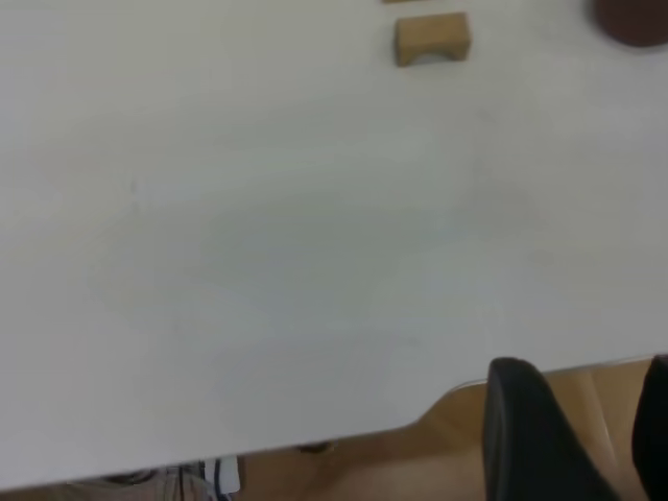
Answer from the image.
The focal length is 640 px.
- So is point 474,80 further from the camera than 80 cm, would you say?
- no
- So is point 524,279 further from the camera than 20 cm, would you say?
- yes
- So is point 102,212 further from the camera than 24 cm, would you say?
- yes
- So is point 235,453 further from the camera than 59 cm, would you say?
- no
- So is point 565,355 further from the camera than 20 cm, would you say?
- yes
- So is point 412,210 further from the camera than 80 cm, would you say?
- no
